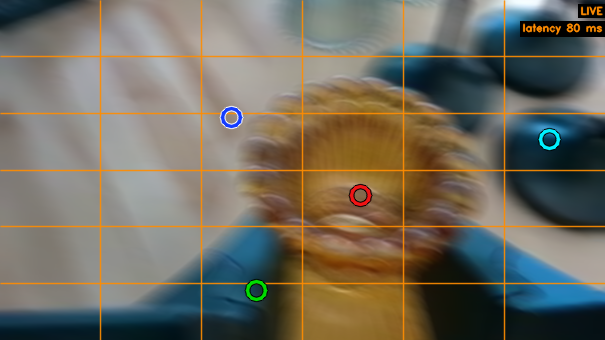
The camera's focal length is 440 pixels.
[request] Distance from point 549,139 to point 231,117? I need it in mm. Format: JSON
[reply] {"value_mm": 285}
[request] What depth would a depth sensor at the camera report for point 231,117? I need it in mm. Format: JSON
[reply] {"value_mm": 419}
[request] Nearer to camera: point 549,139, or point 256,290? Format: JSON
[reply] {"value": "point 256,290"}
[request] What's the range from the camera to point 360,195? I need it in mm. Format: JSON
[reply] {"value_mm": 100}
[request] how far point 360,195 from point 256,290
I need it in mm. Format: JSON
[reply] {"value_mm": 44}
